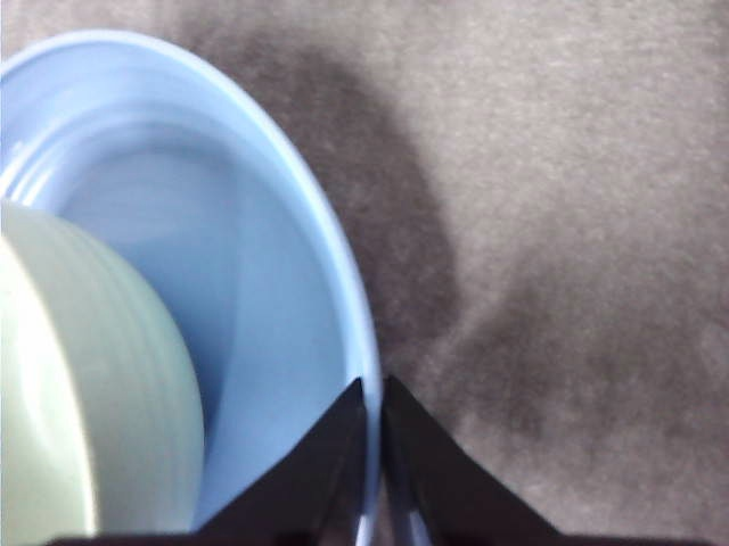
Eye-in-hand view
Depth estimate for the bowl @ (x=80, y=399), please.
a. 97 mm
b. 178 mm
a

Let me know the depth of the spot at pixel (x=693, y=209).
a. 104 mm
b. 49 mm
a

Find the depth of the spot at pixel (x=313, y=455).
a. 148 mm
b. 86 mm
b

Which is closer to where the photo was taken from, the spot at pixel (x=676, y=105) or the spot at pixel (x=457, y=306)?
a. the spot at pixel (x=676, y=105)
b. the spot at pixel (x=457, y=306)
a

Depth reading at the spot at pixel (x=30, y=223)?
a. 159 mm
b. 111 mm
b

